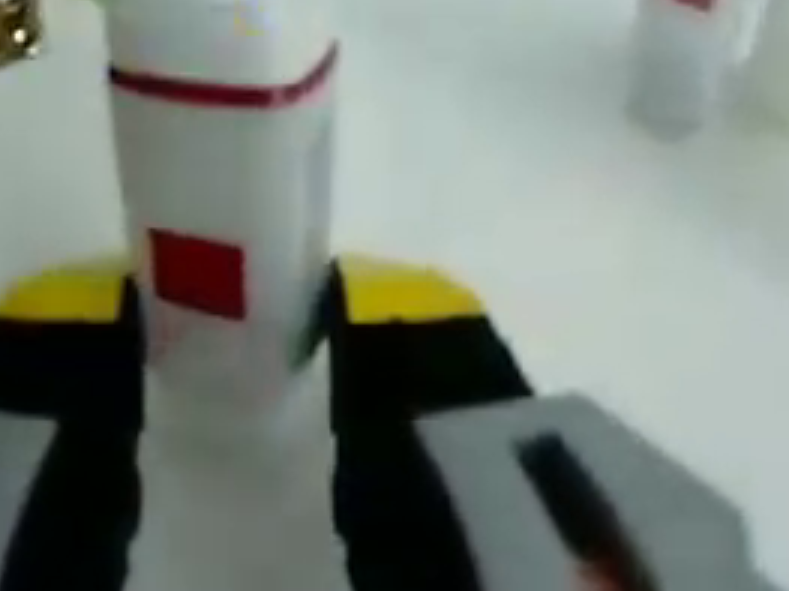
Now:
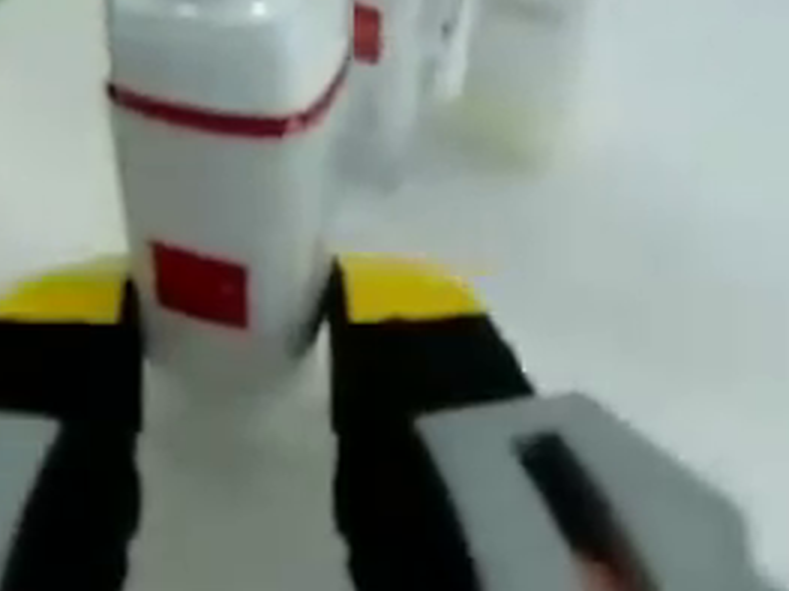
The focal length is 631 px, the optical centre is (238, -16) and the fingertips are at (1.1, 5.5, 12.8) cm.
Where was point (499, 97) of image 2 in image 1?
[787, 64]
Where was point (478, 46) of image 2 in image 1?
[772, 13]
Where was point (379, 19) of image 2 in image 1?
out of view
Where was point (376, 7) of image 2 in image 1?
out of view
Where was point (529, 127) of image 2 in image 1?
out of view
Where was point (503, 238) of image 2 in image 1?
[765, 207]
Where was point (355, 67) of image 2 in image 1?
[677, 13]
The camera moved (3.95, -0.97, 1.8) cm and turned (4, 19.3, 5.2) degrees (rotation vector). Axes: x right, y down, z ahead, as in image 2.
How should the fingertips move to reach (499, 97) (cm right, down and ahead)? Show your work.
In image 1: (787, 64)
Lens distortion: too large to triangulate
Estimated depth: about 16.4 cm
Right of the camera: about 7.3 cm
Down from the camera: about 3.2 cm
Offset = (right, down, depth) - fingertips = (7.3, 3.2, 16.4) - (1.1, 5.5, 12.8) = (6.2, -2.3, 3.6) cm
Would closing now pinch that exact spot? no
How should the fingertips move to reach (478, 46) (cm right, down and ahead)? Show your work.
In image 1: (772, 13)
Lens distortion: too large to triangulate
Estimated depth: about 16.7 cm
Right of the camera: about 6.7 cm
Down from the camera: about 1.7 cm
Offset = (right, down, depth) - fingertips = (6.7, 1.7, 16.7) - (1.1, 5.5, 12.8) = (5.6, -3.8, 3.9) cm
Would closing now pinch that exact spot? no
